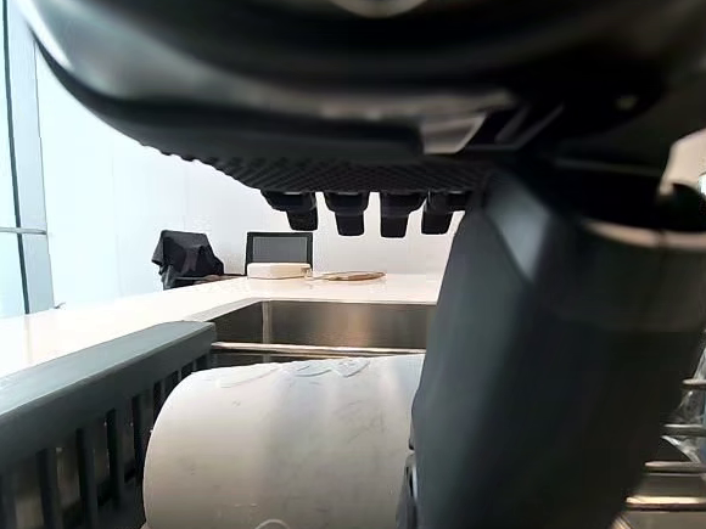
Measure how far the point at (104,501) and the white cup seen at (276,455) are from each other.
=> 3.6 in
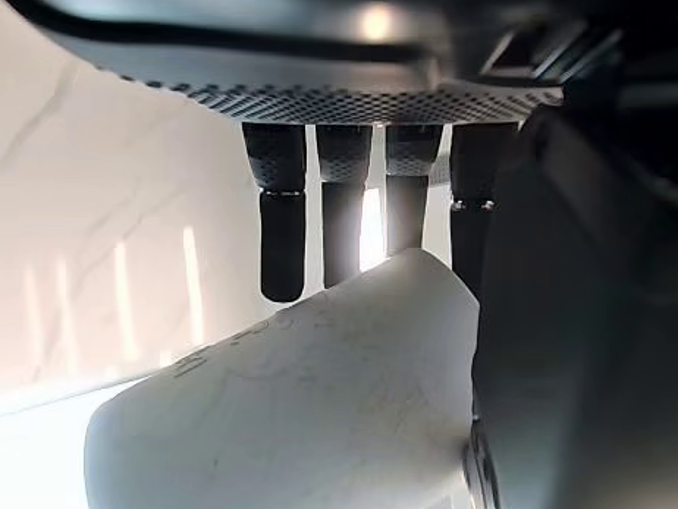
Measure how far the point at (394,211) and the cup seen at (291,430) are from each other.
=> 3.0 in
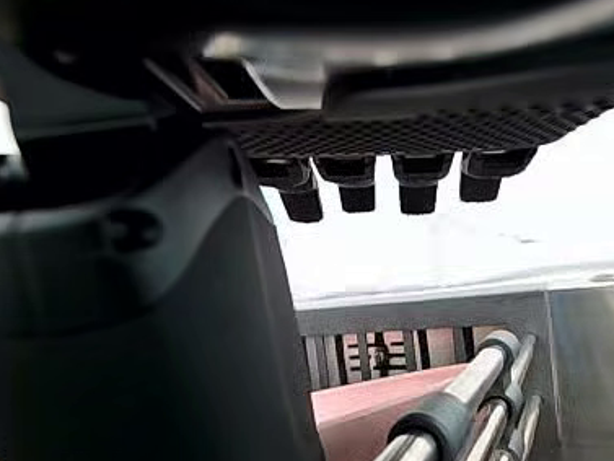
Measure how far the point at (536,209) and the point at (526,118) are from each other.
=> 12.7 in
